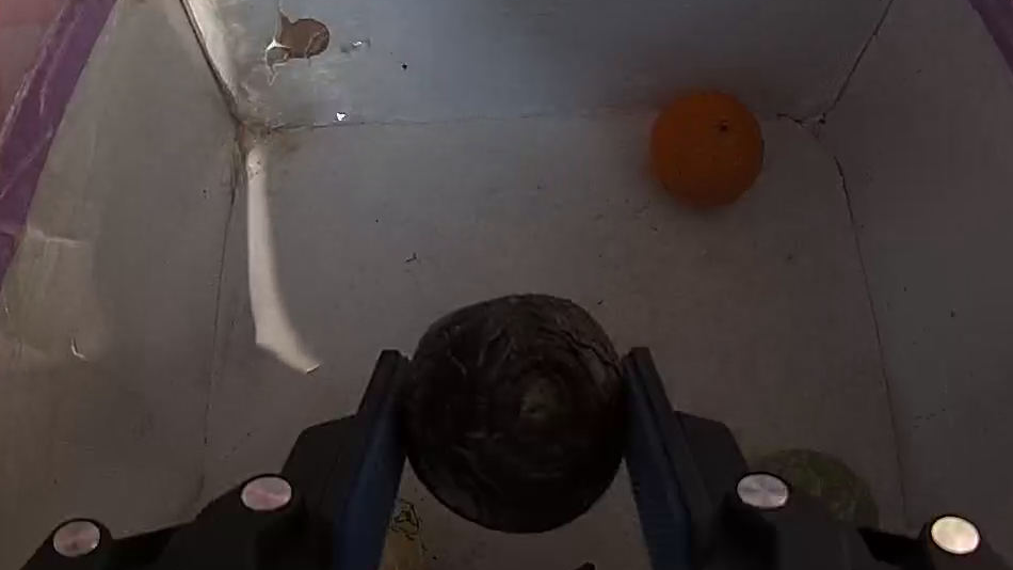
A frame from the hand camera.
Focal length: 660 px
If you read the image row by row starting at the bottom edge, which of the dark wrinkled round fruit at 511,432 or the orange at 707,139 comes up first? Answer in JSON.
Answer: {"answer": "the dark wrinkled round fruit"}
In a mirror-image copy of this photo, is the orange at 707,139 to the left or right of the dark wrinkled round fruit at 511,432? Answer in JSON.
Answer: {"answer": "left"}
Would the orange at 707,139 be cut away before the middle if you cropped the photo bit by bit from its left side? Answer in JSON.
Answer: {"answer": "no"}
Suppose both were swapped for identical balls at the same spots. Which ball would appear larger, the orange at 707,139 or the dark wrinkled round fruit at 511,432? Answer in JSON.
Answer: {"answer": "the dark wrinkled round fruit"}
